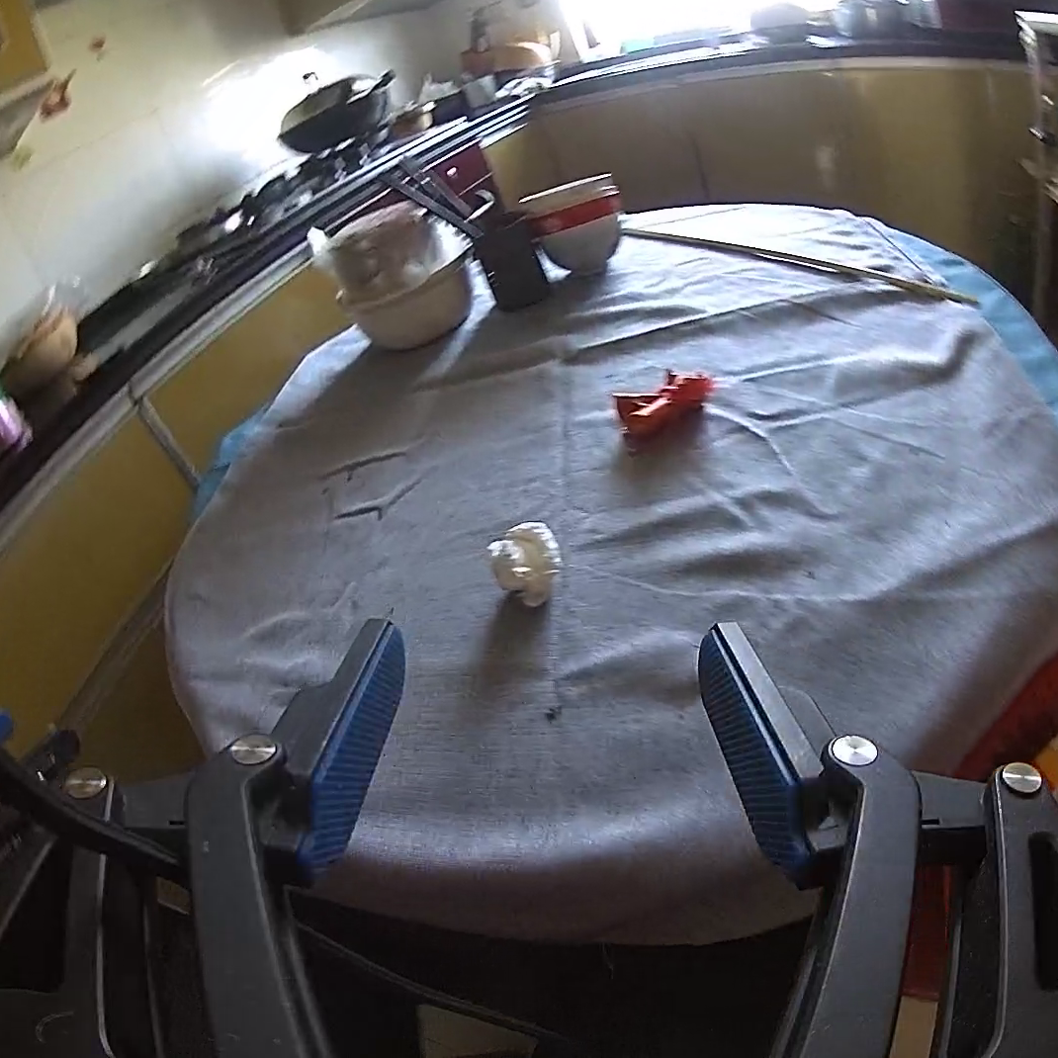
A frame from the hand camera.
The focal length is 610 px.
[request] How wide does the hand have to open to take the white wad? No need to be exact.
[reply] roughly 4 centimeters
[request] Give me the depth of the red wrapper. No need to be exact.
[reply] roughly 44 centimeters
[request] how far apart the pot seen at (406, 283) and the red wrapper seen at (661, 406)
No need to be exact.
[reply] roughly 36 centimeters
